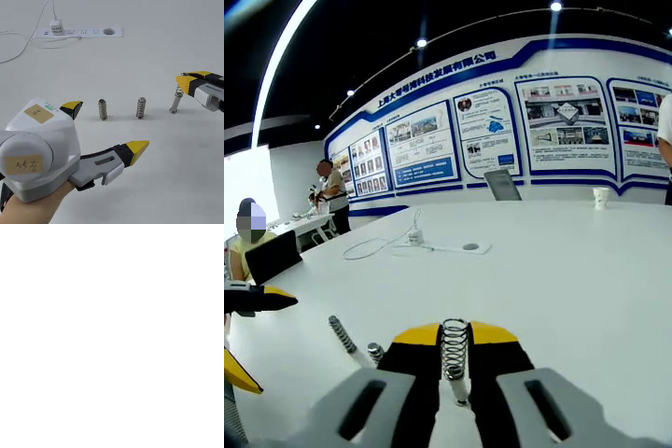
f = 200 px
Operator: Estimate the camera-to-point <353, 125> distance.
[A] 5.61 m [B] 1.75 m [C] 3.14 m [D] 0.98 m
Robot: [C] 3.14 m
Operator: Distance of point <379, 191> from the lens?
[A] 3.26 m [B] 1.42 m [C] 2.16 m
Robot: [A] 3.26 m
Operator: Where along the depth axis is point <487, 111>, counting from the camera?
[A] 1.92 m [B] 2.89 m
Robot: [A] 1.92 m
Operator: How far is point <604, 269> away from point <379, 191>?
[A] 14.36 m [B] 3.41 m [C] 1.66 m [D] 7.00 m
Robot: [B] 3.41 m
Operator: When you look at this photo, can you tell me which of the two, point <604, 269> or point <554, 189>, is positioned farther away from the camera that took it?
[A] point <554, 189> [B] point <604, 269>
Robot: [A] point <554, 189>
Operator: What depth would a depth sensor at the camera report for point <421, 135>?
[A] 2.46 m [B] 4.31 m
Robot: [A] 2.46 m
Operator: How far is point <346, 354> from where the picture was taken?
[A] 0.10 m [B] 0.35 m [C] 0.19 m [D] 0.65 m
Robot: [C] 0.19 m
